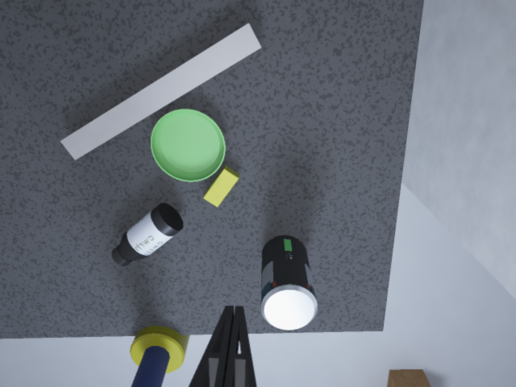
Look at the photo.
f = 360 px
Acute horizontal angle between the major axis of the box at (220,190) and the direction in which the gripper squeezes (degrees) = 56 degrees
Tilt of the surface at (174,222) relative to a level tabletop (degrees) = 90 degrees
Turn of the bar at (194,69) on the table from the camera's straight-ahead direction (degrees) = 59 degrees
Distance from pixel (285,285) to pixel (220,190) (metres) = 0.150 metres
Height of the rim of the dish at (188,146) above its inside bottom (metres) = 0.013 metres
